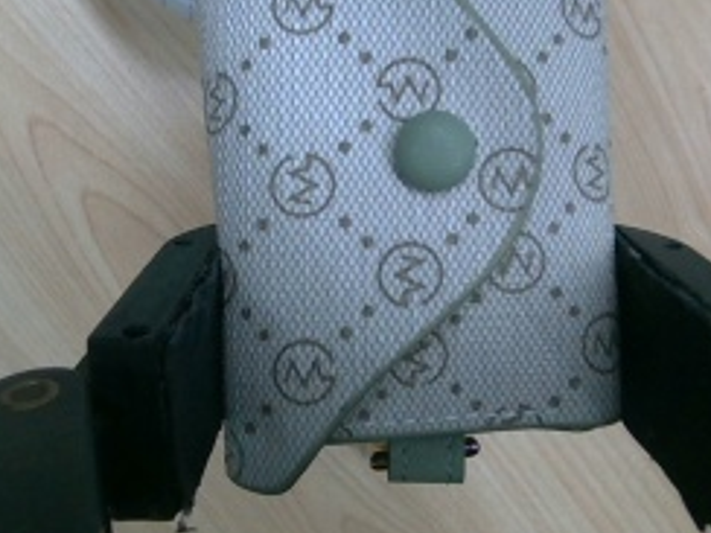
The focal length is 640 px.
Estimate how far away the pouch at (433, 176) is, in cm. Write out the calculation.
Actual size ≈ 5.3 cm
Endpoints: (218, 185), (608, 170)
Size in pixels = √((608 - 218)² + (185 - 170)²) = 390 px
Depth = focal length · actual size / size in pixels = 640 · 5.3 / 390 = 8.7 cm
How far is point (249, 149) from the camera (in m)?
0.084
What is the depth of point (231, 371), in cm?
8.7
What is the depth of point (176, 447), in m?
0.070
